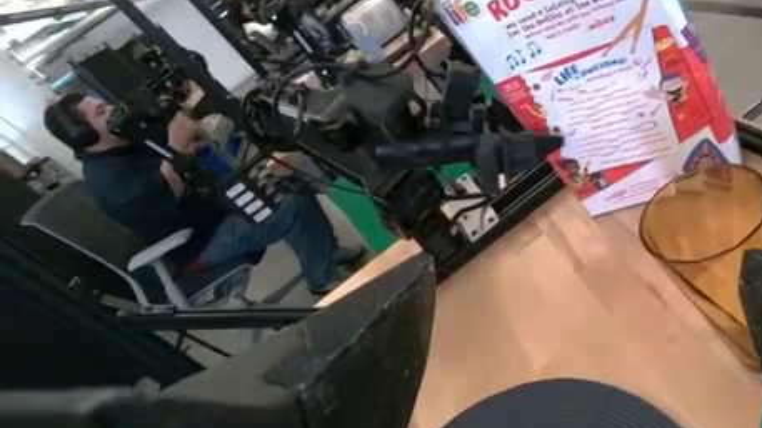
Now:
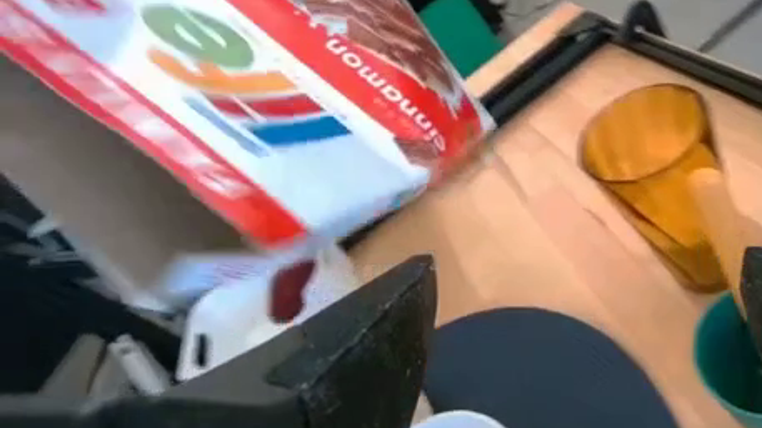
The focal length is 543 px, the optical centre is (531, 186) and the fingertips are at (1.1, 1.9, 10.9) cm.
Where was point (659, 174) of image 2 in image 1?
[721, 255]
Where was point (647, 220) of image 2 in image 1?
[708, 299]
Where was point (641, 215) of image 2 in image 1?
[702, 294]
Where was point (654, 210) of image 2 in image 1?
[714, 289]
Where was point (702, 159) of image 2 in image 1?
out of view
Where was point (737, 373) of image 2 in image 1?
out of view
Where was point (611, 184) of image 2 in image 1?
[672, 263]
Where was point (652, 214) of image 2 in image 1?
[713, 292]
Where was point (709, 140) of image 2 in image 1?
out of view
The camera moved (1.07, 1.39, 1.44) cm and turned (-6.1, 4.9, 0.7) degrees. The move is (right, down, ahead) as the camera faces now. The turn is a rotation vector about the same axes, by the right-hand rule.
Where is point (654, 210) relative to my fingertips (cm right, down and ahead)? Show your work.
Match in image 1: (714, 289)
Lens distortion: small, but the point shifts too little to triangulate reliably
Depth ≈ 35.4 cm
Right of the camera = (x − centre x) × depth / focal length = (654 − 531) × 35.4 / 543 = 8.0 cm
Down from the camera = (y − centre y) × depth / focal length = (210 − 186) × 35.4 / 543 = 1.6 cm
Offset = (right, down, depth) − fingertips = (8.0, 1.6, 35.4) − (1.1, 1.9, 10.9) = (6.9, -0.3, 24.5) cm
Between the fingers? no
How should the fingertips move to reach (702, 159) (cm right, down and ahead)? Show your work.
Match in image 1: out of view, so can't triangulate
Depth ≈ 32.9 cm
Right of the camera = (x − centre x) × depth / focal length = (702 − 531) × 32.9 / 543 = 10.4 cm
Down from the camera = (y − centre y) × depth / focal length = (159 − 186) × 32.9 / 543 = -1.6 cm
Offset = (right, down, depth) − fingertips = (10.4, -1.6, 32.9) − (1.1, 1.9, 10.9) = (9.3, -3.5, 22.0) cm
Between the fingers? no
